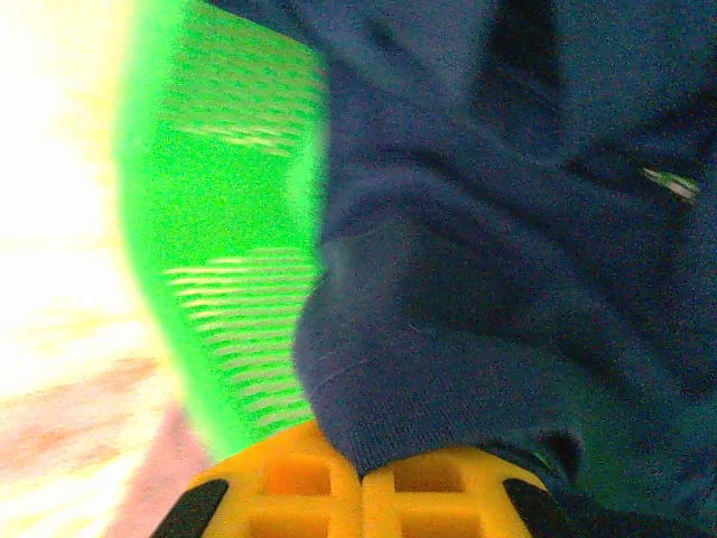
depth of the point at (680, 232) 143 mm
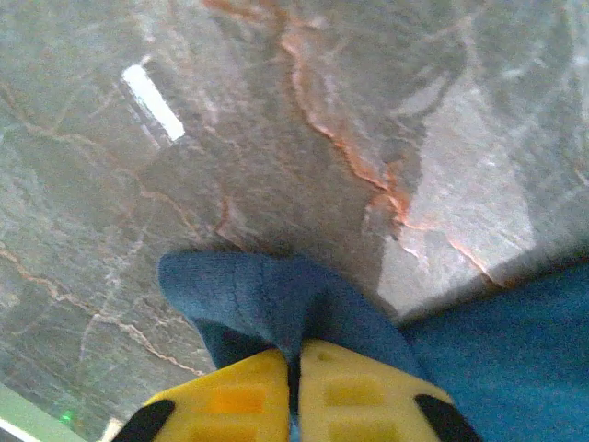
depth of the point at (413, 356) 85 mm
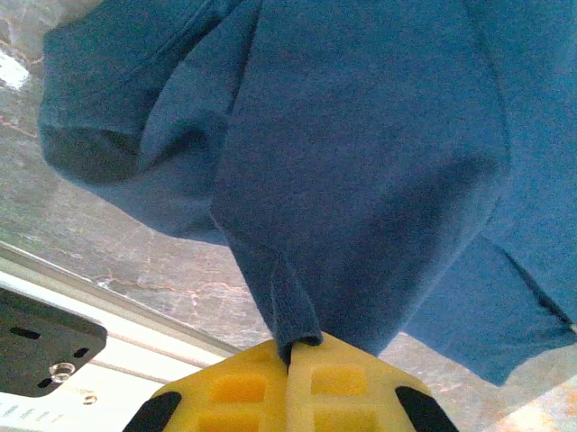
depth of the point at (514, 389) 595 mm
